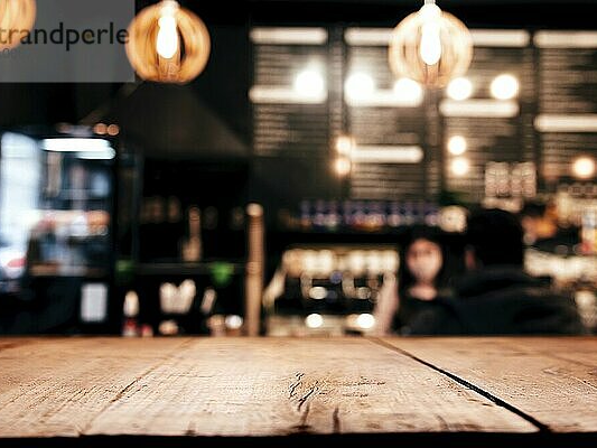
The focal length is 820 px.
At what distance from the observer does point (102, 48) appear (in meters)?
4.52

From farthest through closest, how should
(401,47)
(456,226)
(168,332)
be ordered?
(456,226), (168,332), (401,47)

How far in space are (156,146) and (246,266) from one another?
34.8 inches

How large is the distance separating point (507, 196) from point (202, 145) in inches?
75.6

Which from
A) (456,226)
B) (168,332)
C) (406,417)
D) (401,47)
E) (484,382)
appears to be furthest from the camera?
(456,226)

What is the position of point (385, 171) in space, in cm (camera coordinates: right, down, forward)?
(55, -33, 515)

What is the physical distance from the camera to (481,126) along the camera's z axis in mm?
5174

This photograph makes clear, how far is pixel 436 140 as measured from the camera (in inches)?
204

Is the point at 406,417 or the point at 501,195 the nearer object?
the point at 406,417

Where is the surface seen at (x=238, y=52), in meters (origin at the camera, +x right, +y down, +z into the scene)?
(-0.37, -1.06, 5.08)

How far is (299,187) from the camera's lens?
201 inches

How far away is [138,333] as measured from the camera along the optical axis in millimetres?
4246

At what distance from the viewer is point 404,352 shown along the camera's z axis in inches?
56.3

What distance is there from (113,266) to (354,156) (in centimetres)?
173

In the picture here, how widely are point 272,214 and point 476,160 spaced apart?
4.37 ft

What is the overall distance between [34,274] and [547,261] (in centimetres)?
297

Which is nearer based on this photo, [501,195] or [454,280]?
[454,280]

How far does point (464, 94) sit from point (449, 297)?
2.36 m

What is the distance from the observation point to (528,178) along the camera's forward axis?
5165 mm

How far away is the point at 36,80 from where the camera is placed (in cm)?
459

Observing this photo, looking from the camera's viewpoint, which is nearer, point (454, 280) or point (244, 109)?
point (454, 280)

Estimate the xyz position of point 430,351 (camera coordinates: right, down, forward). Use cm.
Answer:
(23, 22, 145)

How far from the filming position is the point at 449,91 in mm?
5160
